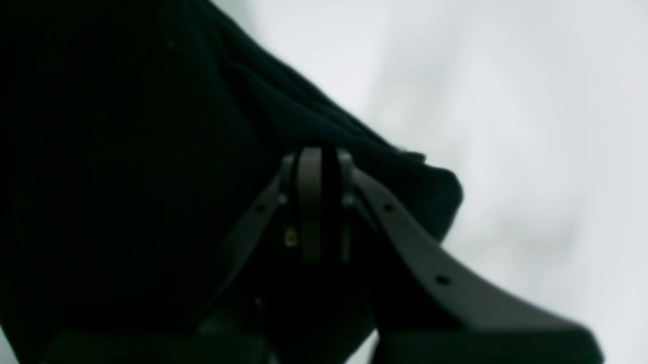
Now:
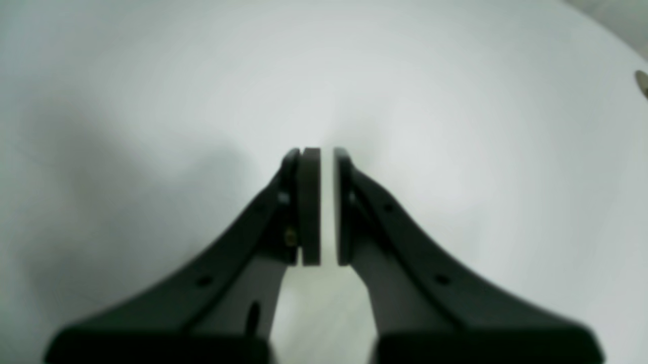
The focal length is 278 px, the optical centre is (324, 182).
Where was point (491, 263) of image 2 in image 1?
out of view
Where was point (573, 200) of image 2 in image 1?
out of view
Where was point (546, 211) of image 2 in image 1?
out of view
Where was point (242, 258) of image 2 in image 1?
on the gripper
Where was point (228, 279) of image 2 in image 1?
on the gripper
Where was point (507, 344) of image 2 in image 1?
on the gripper
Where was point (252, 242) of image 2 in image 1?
on the gripper
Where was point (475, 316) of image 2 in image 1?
on the gripper
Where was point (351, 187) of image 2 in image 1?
on the gripper
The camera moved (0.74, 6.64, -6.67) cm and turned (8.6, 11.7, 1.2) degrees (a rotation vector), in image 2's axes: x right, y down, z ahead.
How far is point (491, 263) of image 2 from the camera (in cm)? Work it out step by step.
Match in image 1: out of view, so can't triangulate
Depth ≈ 21.1 cm
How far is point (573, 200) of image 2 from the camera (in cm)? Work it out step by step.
Match in image 1: out of view, so can't triangulate
Depth ≈ 23.9 cm
